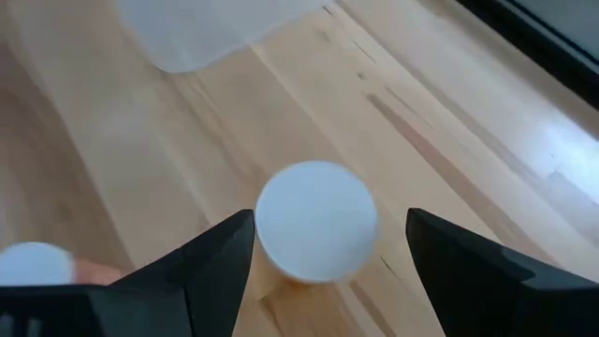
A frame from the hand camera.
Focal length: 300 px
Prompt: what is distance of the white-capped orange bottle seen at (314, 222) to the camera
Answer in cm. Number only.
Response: 10.7

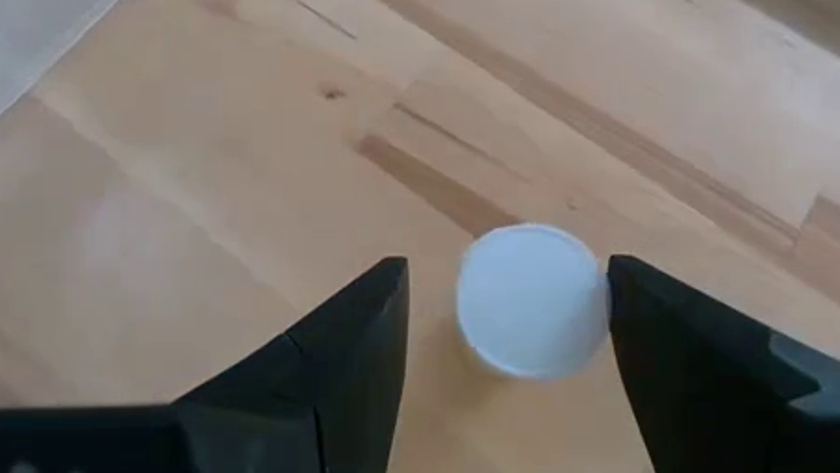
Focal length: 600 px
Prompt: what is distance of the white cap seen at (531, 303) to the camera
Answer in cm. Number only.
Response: 9.8

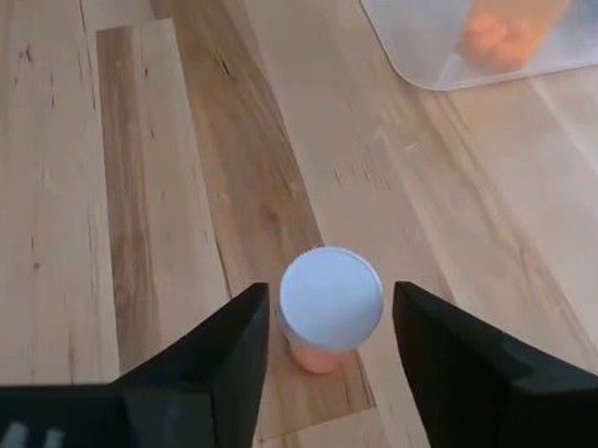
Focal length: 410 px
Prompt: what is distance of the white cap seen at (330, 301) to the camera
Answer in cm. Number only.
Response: 10.0

